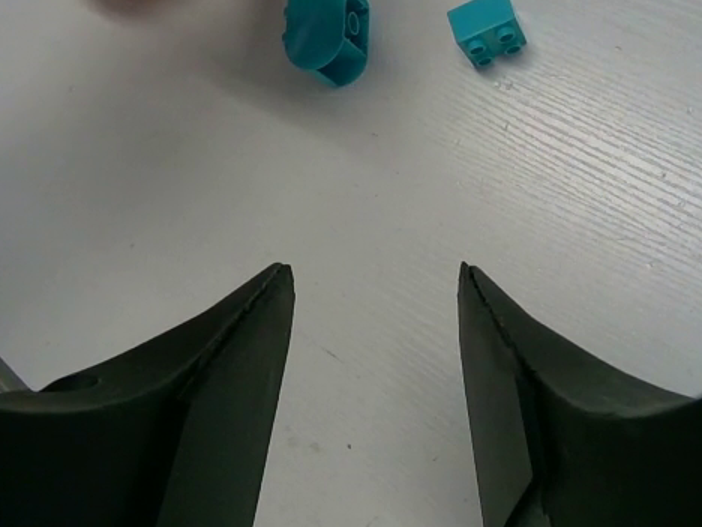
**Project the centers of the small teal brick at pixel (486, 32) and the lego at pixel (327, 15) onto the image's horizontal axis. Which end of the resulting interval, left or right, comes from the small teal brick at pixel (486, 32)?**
right

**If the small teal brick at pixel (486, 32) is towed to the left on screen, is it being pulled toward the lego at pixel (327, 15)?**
yes

